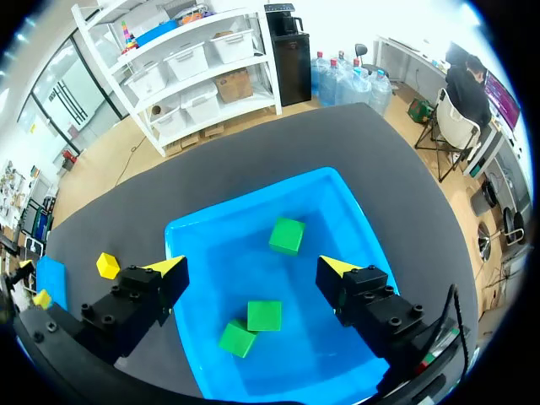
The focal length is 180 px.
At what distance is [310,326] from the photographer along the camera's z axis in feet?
0.47

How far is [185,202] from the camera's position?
25.2 centimetres

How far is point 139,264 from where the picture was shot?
0.21m

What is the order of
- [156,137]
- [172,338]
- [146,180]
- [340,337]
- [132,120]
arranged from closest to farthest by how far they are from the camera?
[340,337]
[172,338]
[146,180]
[156,137]
[132,120]

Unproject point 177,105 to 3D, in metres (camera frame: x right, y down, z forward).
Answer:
(-0.662, -0.745, 1.192)

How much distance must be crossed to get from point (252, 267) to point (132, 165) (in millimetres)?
1972

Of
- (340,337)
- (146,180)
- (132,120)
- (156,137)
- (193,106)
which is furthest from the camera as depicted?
(132,120)

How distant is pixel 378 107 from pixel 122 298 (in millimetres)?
1606

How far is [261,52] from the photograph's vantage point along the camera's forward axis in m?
1.02

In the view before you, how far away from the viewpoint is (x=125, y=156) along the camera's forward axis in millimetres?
1673

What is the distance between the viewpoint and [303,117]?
0.30m

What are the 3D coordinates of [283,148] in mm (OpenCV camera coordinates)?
(37, -75, 268)

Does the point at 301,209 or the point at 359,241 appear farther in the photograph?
the point at 301,209

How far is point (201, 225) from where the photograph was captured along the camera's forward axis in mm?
154

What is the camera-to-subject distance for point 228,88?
4.169 feet

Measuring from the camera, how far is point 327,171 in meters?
0.15

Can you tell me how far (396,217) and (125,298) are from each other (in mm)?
274

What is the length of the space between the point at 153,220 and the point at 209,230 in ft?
0.47

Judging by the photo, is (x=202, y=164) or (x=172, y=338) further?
(x=202, y=164)

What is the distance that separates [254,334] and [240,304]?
0.04 meters

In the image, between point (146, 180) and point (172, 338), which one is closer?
point (172, 338)

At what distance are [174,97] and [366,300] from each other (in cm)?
165.9

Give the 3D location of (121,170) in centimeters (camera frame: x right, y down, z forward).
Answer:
(-154.8, -29.7, 155.1)
